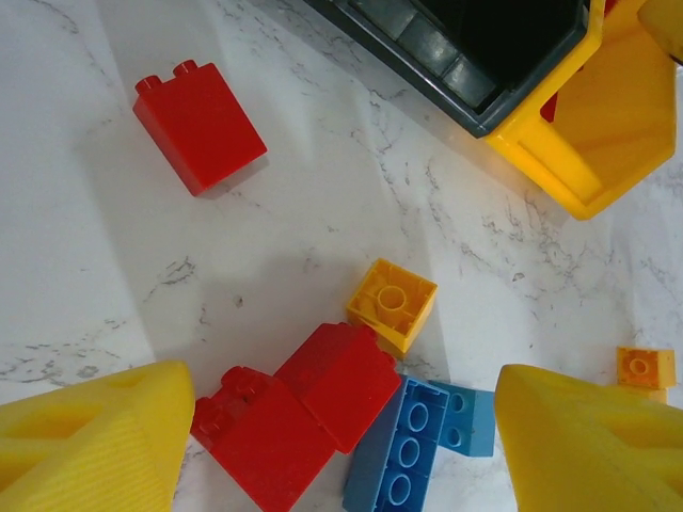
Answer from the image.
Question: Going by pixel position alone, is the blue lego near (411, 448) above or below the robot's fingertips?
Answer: Below

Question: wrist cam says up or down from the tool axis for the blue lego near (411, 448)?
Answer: down

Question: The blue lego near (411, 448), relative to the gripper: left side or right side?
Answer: right

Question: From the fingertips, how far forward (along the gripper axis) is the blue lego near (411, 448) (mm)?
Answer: 55

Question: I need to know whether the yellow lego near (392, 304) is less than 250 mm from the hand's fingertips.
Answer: Yes

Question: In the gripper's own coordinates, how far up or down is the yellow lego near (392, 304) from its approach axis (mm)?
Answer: down by 45

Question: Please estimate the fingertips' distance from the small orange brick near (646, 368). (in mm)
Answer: 370

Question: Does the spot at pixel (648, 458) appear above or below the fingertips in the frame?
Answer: Below

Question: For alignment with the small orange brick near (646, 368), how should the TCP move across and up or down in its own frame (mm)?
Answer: right by 255, down by 185

